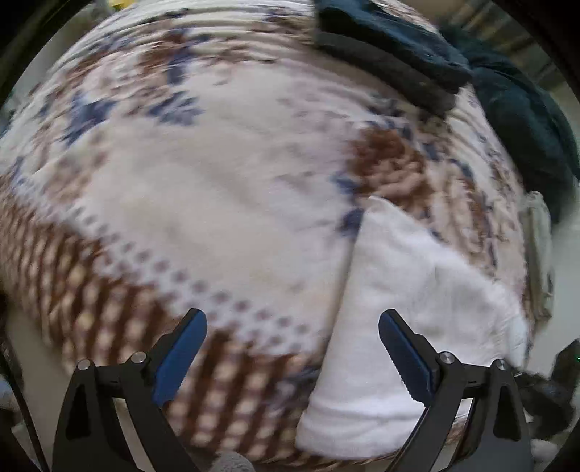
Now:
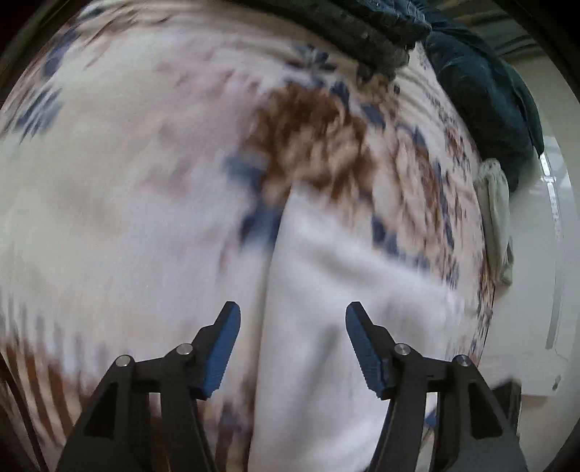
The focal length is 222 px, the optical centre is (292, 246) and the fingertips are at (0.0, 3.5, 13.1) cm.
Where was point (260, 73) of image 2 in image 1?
[351, 115]
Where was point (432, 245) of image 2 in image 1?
[478, 260]
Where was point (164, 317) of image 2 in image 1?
[286, 274]
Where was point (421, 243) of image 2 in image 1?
[468, 257]
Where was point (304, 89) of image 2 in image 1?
[381, 130]
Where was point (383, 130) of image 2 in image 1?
[438, 164]
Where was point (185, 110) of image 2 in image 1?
[304, 136]
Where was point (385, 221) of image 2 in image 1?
[441, 233]
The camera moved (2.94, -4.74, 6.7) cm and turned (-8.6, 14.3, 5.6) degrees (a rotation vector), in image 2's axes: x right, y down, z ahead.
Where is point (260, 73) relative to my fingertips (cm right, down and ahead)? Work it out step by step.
Same point in image 1: (351, 115)
Lens distortion: too large to triangulate
Depth by eye ≈ 16.9 cm
Right of the camera ≈ -3.2 cm
Down from the camera ≈ -17.2 cm
From the fingertips = (right, down, depth) − fingertips = (-3.2, -17.2, 16.9) − (0.0, 3.5, 13.1) = (-3.2, -20.7, 3.8) cm
If I closed now, would that point be between the fingertips? no
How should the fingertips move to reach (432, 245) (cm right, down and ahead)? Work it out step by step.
Same point in image 1: (478, 260)
Lens distortion: too large to triangulate
Depth by eye ≈ 27.9 cm
Right of the camera ≈ 20.5 cm
Down from the camera ≈ -0.2 cm
From the fingertips = (right, down, depth) − fingertips = (20.5, -0.2, 27.9) − (0.0, 3.5, 13.1) = (20.5, -3.7, 14.8) cm
If I closed now, would that point be between the fingertips? no
